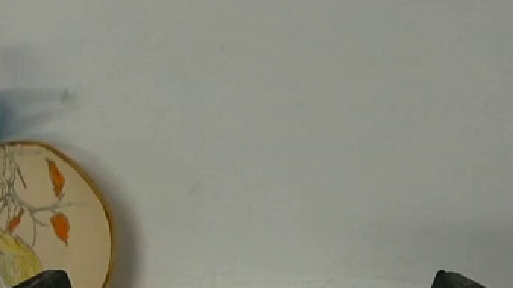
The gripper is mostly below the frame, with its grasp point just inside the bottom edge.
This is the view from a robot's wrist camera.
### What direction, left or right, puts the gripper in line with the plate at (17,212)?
Left

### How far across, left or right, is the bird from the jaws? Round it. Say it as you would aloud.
Left: seventeen centimetres

